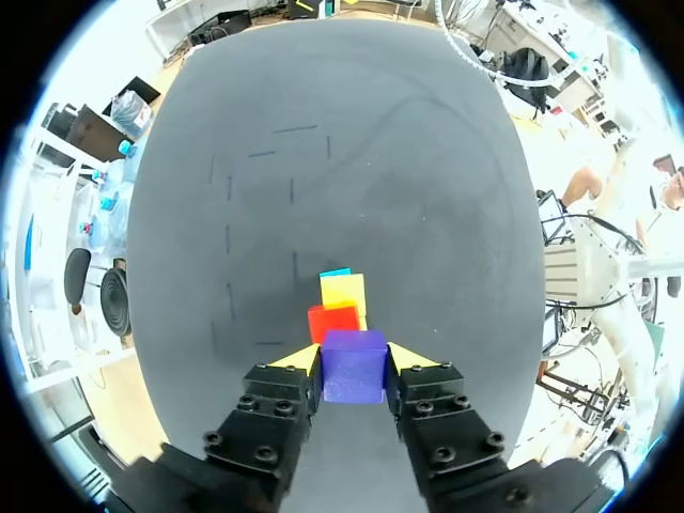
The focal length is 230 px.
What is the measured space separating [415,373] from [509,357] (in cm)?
30.2

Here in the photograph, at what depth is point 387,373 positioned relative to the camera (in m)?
0.093

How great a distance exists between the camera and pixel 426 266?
25.6 centimetres

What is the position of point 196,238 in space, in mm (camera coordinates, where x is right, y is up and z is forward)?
(-201, 29, 237)

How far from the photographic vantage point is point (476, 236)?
0.866 feet

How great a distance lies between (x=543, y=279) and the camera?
0.271 metres

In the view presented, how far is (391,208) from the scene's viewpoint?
0.257 metres

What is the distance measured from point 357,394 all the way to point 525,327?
0.319 meters

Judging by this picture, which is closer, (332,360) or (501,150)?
(332,360)

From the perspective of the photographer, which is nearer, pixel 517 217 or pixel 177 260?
pixel 177 260

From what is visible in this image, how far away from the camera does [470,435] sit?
0.149ft

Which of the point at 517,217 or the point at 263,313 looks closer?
the point at 263,313

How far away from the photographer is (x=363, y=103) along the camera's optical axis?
0.265 metres

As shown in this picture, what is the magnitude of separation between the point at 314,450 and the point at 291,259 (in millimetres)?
271

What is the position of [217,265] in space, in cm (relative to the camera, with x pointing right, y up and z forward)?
(-16.4, -0.5, 23.8)

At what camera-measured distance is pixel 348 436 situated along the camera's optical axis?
237 millimetres

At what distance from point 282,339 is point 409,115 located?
0.342 meters

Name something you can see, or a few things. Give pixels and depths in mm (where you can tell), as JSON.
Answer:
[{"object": "purple cube", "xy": [354, 366], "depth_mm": 92}, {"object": "blue cubes", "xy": [336, 273]}]
